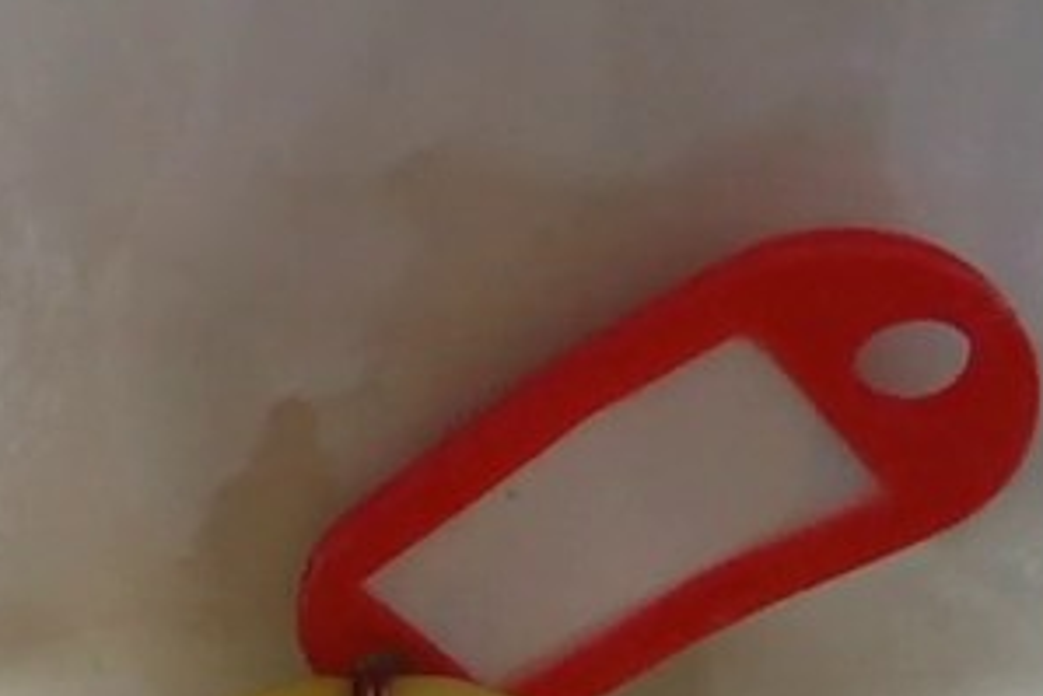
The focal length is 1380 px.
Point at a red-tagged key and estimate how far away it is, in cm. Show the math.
Pixel: (761, 435)
Edges: (304, 652), (1009, 310)
Size in the image = √((1009 - 304)² + (652 - 310)²) = 784 px
Physical size ≈ 5.0 cm
Distance from the camera = focal length · physical size / size in the image = 1380 · 5.0 / 784 = 8.8 cm
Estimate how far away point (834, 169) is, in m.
0.08
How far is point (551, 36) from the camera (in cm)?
7.6
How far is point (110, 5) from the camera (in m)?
0.07
